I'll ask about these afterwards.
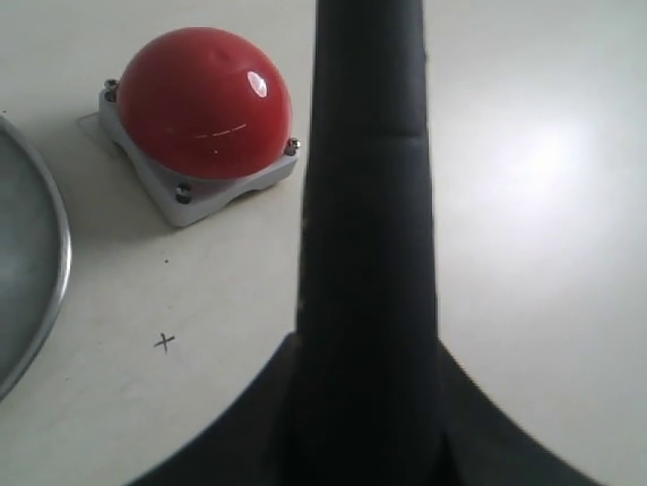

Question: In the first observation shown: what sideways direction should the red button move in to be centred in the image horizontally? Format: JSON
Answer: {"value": "right"}

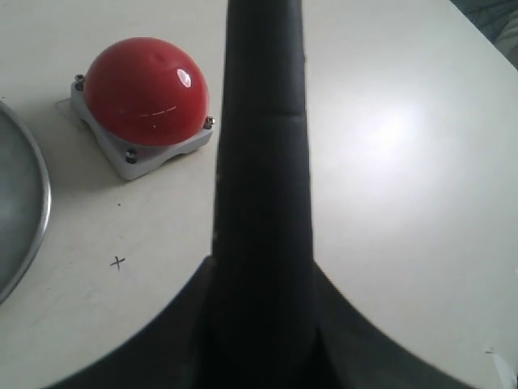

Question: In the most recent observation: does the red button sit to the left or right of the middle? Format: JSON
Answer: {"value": "left"}

